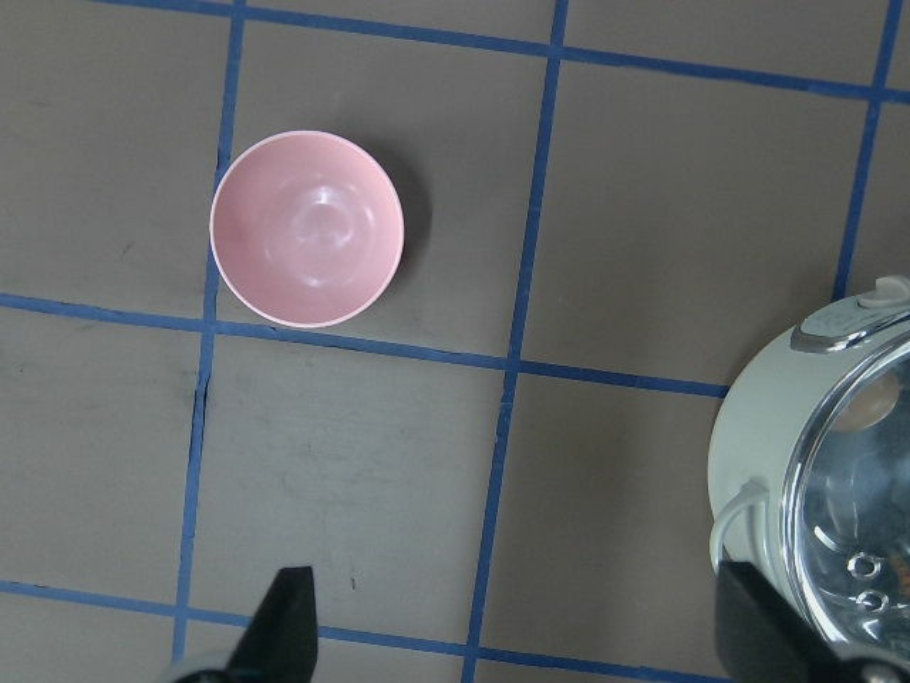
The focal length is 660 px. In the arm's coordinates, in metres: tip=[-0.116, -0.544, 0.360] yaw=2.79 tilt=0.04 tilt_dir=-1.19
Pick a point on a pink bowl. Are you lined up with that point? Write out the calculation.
Pink bowl: pixel (304, 224)
Spot straight below the gripper: (485, 380)
Gap right in the picture ≈ -0.137 m
Gap up in the picture ≈ 0.122 m
Picture right, in the arm's axes = (cos(yaw), sin(yaw)) = (cos(2.79), sin(2.79)) = (-0.939, 0.344)
Picture up, in the arm's axes = (-sin(yaw), cos(yaw)) = (-0.344, -0.939)
Move = gap right × picture right + gap up × picture up = -0.137 × (-0.939, 0.344) + 0.122 × (-0.344, -0.939) = (0.087, -0.162) m
Target = tip + move = (-0.116, -0.544) + (0.087, -0.162) = (-0.029, -0.706) m
Distance to move = √(0.087² + (-0.162)²) = 0.184 m
Lined up (within 0.02 m)? 0.184 ≥ 0.02, so no
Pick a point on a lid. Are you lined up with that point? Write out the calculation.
Lid: pixel (848, 494)
Spot straight below the gripper: (485, 380)
Gap right in the picture ≈ 0.262 m
Gap up in the picture ≈ -0.079 m
Picture right, in the arm's axes = (cos(yaw), sin(yaw)) = (cos(2.79), sin(2.79)) = (-0.939, 0.344)
Picture up, in the arm's axes = (-sin(yaw), cos(yaw)) = (-0.344, -0.939)
Move = gap right × picture right + gap up × picture up = 0.262 × (-0.939, 0.344) + (-0.079) × (-0.344, -0.939) = (-0.219, 0.164) m
Target = tip + move = (-0.116, -0.544) + (-0.219, 0.164) = (-0.335, -0.380) m
Distance to move = √((-0.219)² + 0.164²) = 0.274 m
Lined up (within 0.02 m)? 0.274 ≥ 0.02, so no
